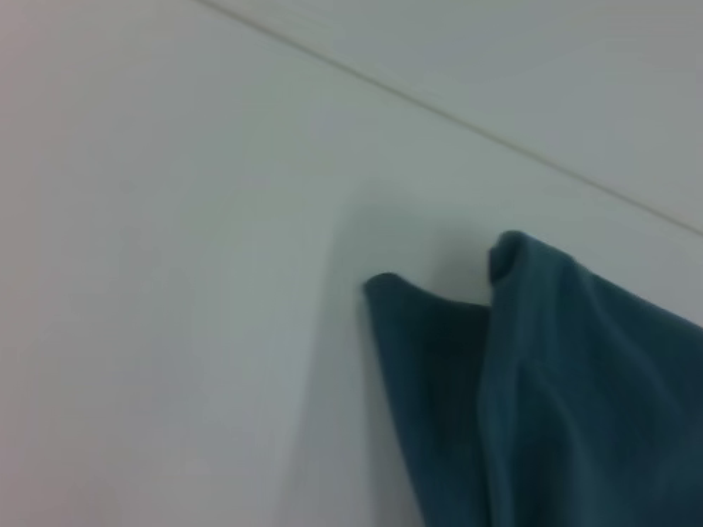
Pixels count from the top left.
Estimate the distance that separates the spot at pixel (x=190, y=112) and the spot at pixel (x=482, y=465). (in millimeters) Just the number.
143
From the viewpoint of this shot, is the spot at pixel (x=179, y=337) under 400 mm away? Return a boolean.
true
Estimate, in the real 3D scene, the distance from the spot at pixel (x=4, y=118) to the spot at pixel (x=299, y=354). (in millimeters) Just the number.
110
